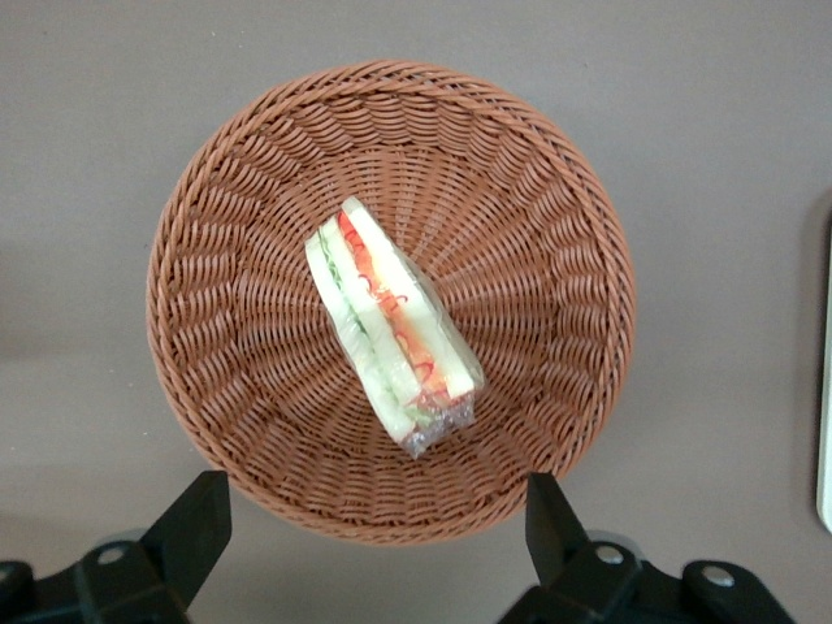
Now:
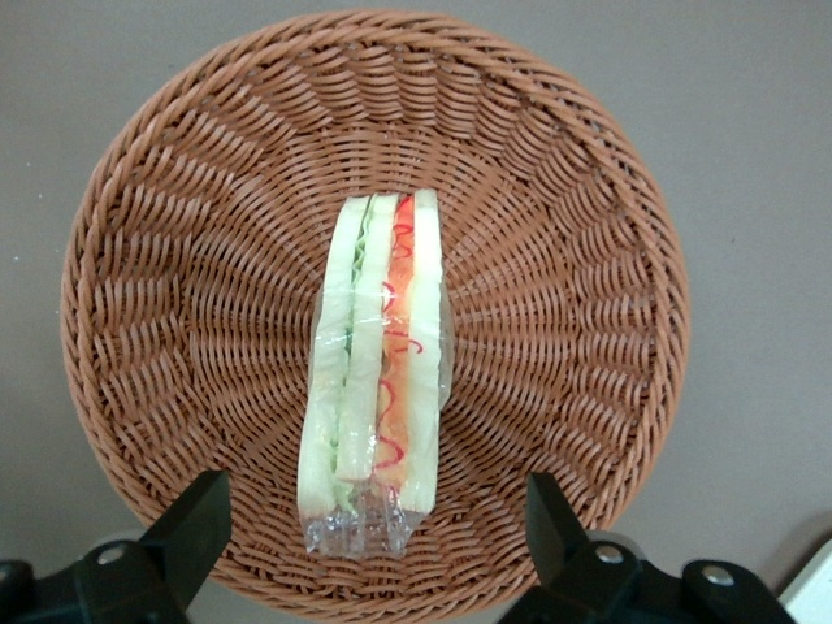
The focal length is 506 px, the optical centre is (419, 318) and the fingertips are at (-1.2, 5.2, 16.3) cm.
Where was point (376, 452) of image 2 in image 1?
[417, 375]
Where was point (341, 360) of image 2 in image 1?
[362, 339]
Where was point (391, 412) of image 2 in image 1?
[411, 346]
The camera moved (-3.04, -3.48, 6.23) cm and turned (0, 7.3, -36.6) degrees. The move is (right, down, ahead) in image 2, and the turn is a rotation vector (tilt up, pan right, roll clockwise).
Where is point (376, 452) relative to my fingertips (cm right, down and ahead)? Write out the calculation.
In image 1: (417, 375)
Lens distortion: small
Without the rotation = (417, 375) rotated by (0, -7.3, 36.6) degrees = (322, 343)
Disparity in y = 343 - 452 = -109 px
Pixels from centre = 343 - 318 = 25 px
Depth = (focal length * move down - pixels from centre * move ahead) / disparity = (506 * (-3.48) - 25 * 6.23) / (-109) = (-1760.88 - 155.75) / (-109) = -1916.63 / (-109) = 17.6 cm
Right of the camera = (x - centre x) * depth / focal length = (376 - 419) * 17.6 / 506 = -1.5 cm
Down from the camera = (y - centre y) * depth / focal length = (452 - 318) * 17.6 / 506 = 4.7 cm
Offset = (right, down, depth) - fingertips = (-1.5, 4.7, 17.6) - (-1.2, 5.2, 16.3) = (-0.3, -0.5, 1.3) cm
Would closing now pinch that exact spot? maybe
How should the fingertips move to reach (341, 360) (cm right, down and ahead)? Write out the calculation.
In image 1: (362, 339)
Lens distortion: small
Without the rotation = (362, 339) rotated by (0, -7.3, 36.6) degrees = (298, 280)
Disparity in y = 280 - 360 = -80 px
Pixels from centre = 280 - 318 = -38 px
Depth = (focal length * move down - pixels from centre * move ahead) / disparity = (506 * (-3.48) - (-38) * 6.23) / (-80) = (-1760.88 - (-236.74)) / (-80) = -1524.14 / (-80) = 19.1 cm
Right of the camera = (x - centre x) * depth / focal length = (341 - 419) * 19.1 / 506 = -2.9 cm
Down from the camera = (y - centre y) * depth / focal length = (360 - 318) * 19.1 / 506 = 1.6 cm
Offset = (right, down, depth) - fingertips = (-2.9, 1.6, 19.1) - (-1.2, 5.2, 16.3) = (-1.7, -3.6, 2.8) cm
Would closing now pinch that exact spot? no
